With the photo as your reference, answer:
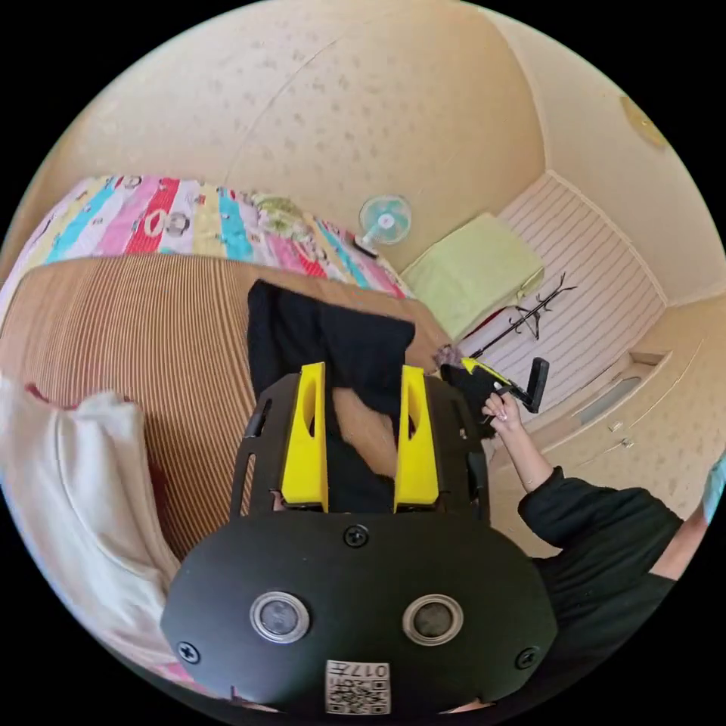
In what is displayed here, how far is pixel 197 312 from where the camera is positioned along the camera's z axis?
35.4 cm

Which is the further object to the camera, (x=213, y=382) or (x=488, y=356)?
(x=488, y=356)

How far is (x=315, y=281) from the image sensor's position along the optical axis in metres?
0.712

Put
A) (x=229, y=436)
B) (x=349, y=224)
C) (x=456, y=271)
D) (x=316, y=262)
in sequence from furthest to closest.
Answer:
(x=456, y=271)
(x=349, y=224)
(x=316, y=262)
(x=229, y=436)

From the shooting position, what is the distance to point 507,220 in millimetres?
1636

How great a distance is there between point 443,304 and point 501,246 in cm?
80.2

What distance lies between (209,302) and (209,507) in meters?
0.409

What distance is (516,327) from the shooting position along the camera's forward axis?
5.669 ft

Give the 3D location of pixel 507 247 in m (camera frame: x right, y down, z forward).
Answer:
(1.279, -1.137, 1.509)

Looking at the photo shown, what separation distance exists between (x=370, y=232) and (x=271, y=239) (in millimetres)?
699

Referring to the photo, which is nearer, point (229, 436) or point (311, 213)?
point (229, 436)

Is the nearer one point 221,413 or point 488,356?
point 221,413

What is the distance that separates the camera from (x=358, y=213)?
3.914ft

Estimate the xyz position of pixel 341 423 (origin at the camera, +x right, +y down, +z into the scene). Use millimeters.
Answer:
(-58, 115, 461)

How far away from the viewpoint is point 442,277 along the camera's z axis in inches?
71.87

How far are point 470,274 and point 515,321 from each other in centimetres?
65.2

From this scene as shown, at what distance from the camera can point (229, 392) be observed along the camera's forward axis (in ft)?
1.085

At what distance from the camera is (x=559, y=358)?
1615 mm

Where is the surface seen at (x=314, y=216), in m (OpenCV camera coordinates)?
(-0.324, -0.943, 1.073)

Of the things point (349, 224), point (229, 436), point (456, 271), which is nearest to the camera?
point (229, 436)

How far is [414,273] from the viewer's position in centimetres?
196.1

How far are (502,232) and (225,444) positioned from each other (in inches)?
94.61

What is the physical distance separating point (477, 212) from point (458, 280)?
774 millimetres
